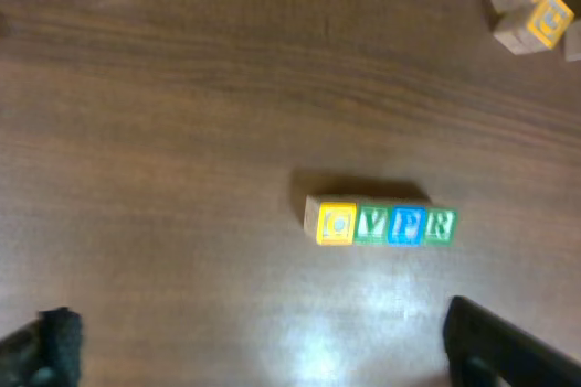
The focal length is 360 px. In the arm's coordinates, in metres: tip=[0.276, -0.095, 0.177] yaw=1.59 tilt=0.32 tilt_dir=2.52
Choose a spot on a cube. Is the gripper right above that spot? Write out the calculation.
Cube: at (529, 31)
Going straight down, the gripper lands at: (202, 193)
Error right in the picture ≈ 0.243 m
Error up in the picture ≈ 0.125 m
Picture right, in the arm's axes = (cos(yaw), sin(yaw)) = (cos(1.59), sin(1.59)) = (-0.019, 1.000)
Picture up, in the arm's axes = (-sin(yaw), cos(yaw)) = (-1.000, -0.019)
Move = error right · picture right + error up · picture up = 0.243 · (-0.019, 1.000) + 0.125 · (-1.000, -0.019) = (-0.130, 0.241) m
Target = tip + move = (0.276, -0.095) + (-0.130, 0.241) = (0.146, 0.146) m
Distance to move = √((-0.130)² + 0.241²) = 0.274 m
Lined up (within 0.02 m)? 0.274 ≥ 0.02, so no
